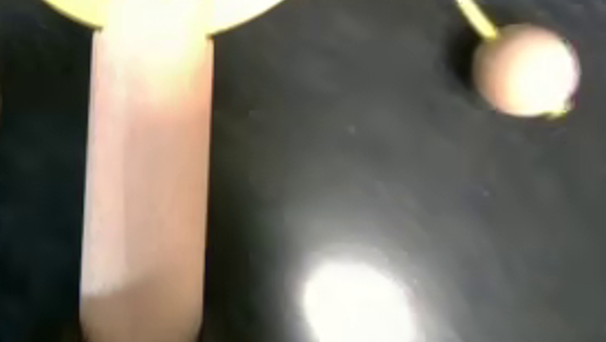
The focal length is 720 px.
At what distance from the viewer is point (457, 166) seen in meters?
0.11

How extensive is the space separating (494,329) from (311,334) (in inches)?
1.08

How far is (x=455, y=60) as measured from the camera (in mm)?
110

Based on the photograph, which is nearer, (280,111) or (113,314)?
(113,314)

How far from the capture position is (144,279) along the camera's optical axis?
82 millimetres

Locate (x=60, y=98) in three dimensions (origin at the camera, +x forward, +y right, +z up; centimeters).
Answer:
(9.2, -3.2, 0.9)

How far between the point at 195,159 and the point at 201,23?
16 millimetres

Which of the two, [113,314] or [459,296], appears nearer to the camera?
[113,314]

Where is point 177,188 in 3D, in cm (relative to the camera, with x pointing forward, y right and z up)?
(8.3, -1.4, -0.2)

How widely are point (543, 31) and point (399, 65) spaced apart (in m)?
0.02

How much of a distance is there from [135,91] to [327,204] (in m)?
0.04

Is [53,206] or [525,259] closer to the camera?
[53,206]

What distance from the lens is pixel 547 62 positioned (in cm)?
10.4

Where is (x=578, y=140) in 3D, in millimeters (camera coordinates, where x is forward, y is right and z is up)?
(117, 39, 5)

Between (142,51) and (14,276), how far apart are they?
0.04 m

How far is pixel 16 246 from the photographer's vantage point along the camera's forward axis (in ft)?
0.31

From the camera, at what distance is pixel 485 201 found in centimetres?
11.4

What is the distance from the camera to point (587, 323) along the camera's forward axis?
12.2 centimetres

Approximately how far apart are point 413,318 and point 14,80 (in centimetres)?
6.6

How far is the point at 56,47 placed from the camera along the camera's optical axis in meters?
0.09

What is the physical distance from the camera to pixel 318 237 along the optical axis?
0.353 ft
